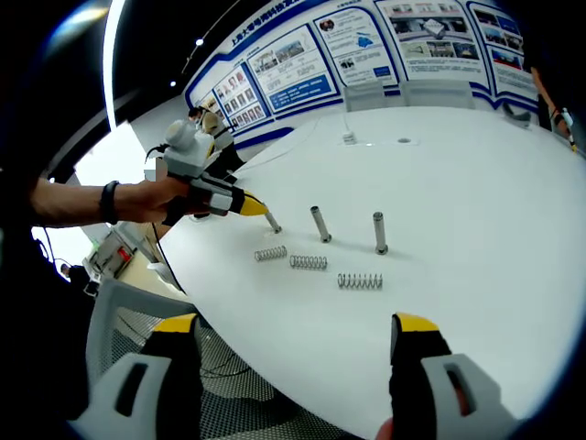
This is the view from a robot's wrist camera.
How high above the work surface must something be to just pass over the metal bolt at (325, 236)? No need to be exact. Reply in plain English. The top of the metal bolt at (325, 236) is 56 millimetres above the work surface.
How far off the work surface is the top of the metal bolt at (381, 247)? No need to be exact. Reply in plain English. Measured up from the work surface, the highest point of the metal bolt at (381, 247) is at 57 millimetres.
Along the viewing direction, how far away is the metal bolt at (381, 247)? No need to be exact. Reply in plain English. The distance between the lens and the metal bolt at (381, 247) is 221 millimetres.
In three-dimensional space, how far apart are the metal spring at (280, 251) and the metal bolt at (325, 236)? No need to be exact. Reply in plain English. A string stretched from the metal spring at (280, 251) to the metal bolt at (325, 236) would measure 74 millimetres.
